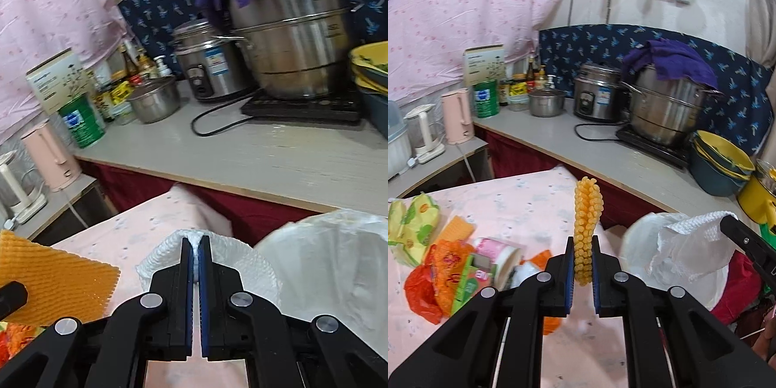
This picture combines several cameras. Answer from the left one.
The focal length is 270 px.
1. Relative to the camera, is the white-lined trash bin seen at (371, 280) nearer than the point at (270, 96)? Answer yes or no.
yes
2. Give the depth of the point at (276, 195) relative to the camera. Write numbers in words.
four hundred two millimetres
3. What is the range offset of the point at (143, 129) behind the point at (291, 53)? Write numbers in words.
four hundred thirty-one millimetres
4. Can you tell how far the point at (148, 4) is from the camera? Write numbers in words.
nine hundred eighty-nine millimetres
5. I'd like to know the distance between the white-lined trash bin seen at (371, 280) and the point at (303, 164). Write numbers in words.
two hundred twenty-one millimetres
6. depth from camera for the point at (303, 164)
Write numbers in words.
four hundred thirty-two millimetres
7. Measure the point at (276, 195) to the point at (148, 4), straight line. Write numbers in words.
one thousand seventy-four millimetres
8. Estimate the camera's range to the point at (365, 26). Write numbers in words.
five hundred eighty-seven millimetres
